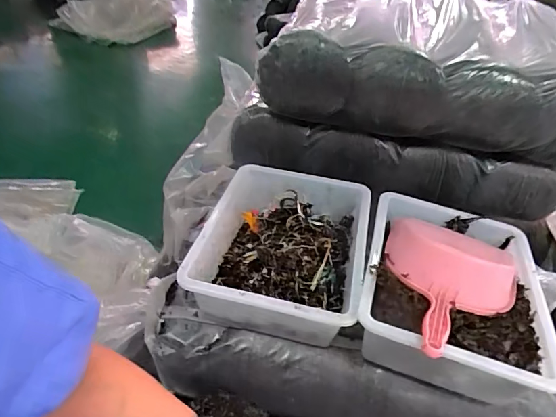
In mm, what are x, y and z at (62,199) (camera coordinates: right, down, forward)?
(-1113, -47, 2136)

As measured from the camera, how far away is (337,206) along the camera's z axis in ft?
2.88

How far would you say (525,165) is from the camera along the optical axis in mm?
967

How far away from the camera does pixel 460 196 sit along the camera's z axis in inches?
41.70

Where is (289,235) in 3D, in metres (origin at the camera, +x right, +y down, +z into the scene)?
(0.021, 0.051, 0.776)

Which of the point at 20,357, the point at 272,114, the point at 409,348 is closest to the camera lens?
the point at 20,357

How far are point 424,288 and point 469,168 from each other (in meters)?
0.49

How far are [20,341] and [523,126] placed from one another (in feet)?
3.09

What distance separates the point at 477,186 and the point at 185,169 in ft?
3.41

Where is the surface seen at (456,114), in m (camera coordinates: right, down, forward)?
(0.379, -0.200, 0.880)

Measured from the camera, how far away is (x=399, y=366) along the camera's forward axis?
0.63m

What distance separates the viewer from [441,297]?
0.63 metres

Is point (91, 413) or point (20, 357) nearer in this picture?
point (20, 357)

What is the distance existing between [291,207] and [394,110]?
31.4 cm

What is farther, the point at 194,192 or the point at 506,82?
the point at 194,192

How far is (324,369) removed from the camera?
2.224 feet

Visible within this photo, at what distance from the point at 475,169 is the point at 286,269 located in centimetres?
58.9

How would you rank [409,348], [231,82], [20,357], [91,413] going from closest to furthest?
[20,357] < [91,413] < [409,348] < [231,82]

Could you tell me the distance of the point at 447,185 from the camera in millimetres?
1048

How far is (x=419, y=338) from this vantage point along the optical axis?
0.56 meters

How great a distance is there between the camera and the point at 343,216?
884 mm

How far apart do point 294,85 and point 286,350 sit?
0.56 meters

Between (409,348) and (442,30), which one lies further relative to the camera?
(442,30)
